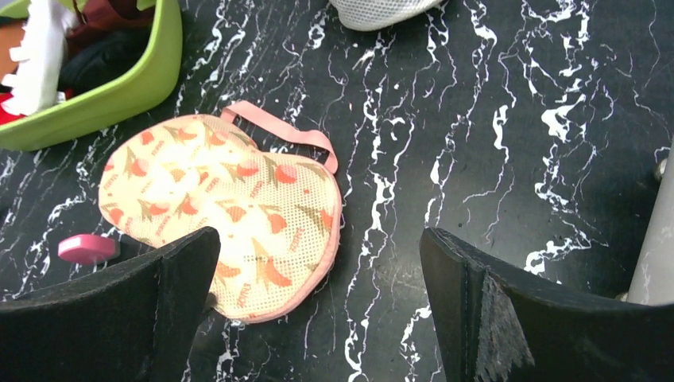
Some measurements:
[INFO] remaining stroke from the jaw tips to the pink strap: 29.1 centimeters
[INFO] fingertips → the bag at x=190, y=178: 24.7 centimeters
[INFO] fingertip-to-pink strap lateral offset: left by 10.8 centimeters
